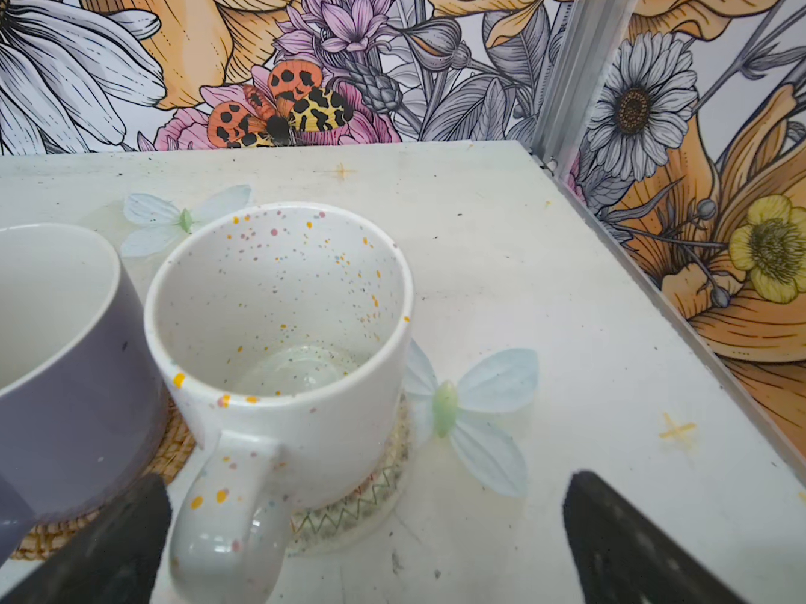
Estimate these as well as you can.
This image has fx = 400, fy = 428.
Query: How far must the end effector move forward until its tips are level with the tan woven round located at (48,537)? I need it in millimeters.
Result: 39 millimeters
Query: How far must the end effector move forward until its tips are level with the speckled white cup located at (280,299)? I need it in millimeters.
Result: 106 millimeters
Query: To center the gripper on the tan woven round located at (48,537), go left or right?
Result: Left
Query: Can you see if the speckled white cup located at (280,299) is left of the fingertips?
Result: Yep
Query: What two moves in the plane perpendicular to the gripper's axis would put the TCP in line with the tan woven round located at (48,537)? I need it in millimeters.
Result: 135 millimeters left, 85 millimeters down
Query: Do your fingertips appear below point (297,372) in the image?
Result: Yep
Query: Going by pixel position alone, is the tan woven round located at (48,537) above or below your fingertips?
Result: Below
